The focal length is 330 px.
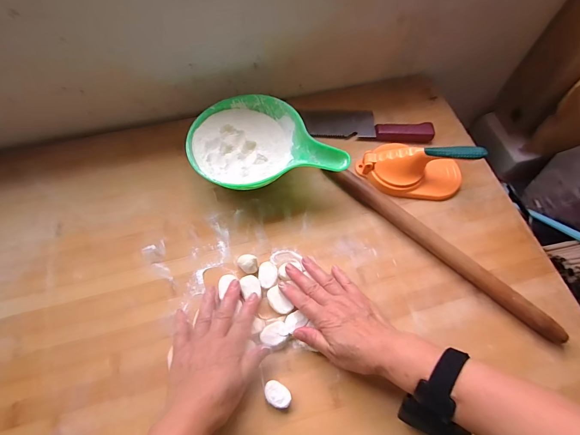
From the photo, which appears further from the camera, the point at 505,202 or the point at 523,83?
the point at 523,83

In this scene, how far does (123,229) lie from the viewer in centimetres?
48.8

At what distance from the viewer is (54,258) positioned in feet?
1.528

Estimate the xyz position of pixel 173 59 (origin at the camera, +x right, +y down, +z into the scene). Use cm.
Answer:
(-17.8, -24.1, 50.4)

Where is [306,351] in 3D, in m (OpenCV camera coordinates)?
(0.021, 0.169, 0.415)

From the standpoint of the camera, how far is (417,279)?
46.1 centimetres

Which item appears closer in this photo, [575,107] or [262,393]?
[262,393]

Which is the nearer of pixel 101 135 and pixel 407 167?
pixel 407 167

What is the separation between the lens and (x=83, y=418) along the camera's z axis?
381 millimetres

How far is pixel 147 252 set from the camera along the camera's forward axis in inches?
18.51

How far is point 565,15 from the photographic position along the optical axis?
60.0 cm

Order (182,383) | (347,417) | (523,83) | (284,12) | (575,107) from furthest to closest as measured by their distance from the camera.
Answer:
(523,83)
(575,107)
(284,12)
(347,417)
(182,383)

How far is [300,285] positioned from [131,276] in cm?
23.5

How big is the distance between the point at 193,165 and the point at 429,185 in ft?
1.189

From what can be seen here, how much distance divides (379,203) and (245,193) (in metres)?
0.205

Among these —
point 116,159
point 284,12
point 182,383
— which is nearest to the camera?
point 182,383

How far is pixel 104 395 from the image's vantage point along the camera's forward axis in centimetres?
39.0

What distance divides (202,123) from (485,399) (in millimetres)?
485

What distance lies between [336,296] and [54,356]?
1.181ft

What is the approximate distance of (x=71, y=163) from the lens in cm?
52.7

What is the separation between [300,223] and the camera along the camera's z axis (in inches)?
19.67

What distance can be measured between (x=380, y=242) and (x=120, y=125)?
0.478 metres

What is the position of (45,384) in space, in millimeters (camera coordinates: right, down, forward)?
(-295, 202, 398)
